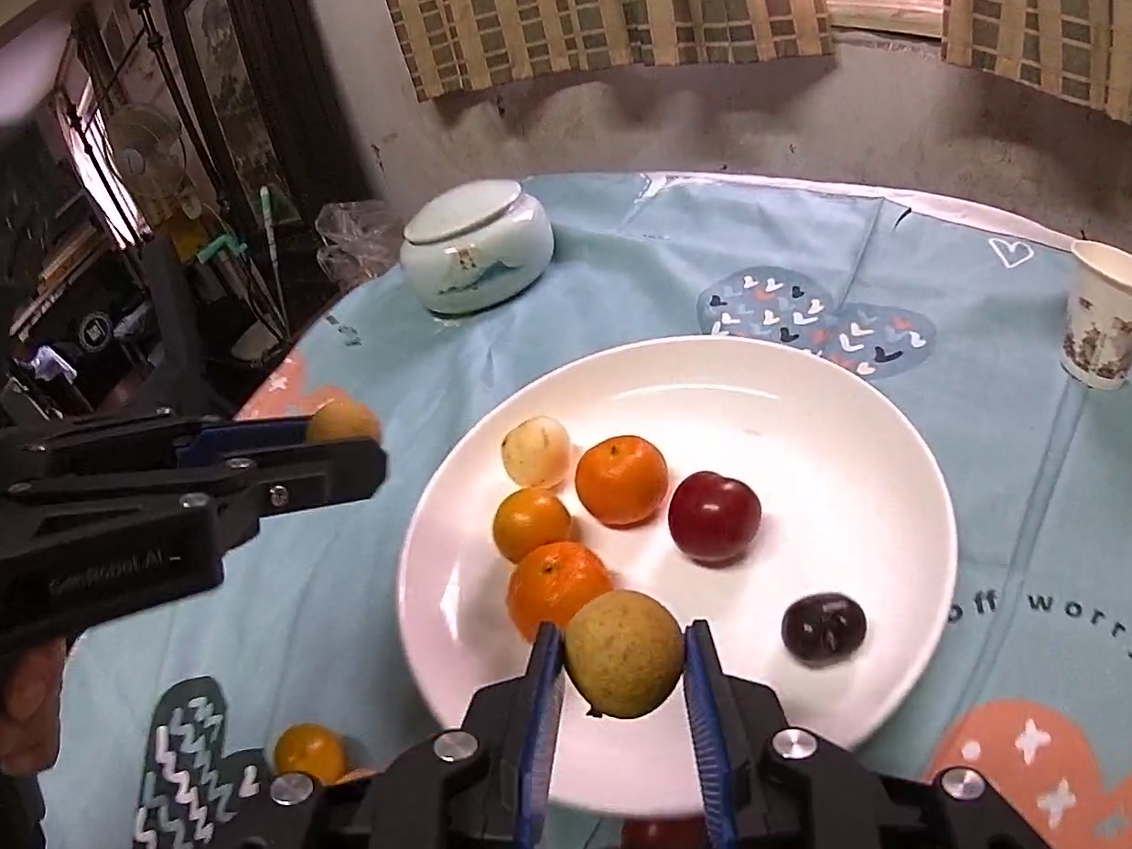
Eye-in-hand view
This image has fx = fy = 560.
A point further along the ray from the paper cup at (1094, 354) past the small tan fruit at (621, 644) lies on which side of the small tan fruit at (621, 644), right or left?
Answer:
left
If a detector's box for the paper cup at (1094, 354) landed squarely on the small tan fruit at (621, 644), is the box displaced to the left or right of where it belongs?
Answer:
left
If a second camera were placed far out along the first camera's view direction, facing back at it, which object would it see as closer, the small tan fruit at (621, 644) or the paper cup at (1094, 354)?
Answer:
the paper cup
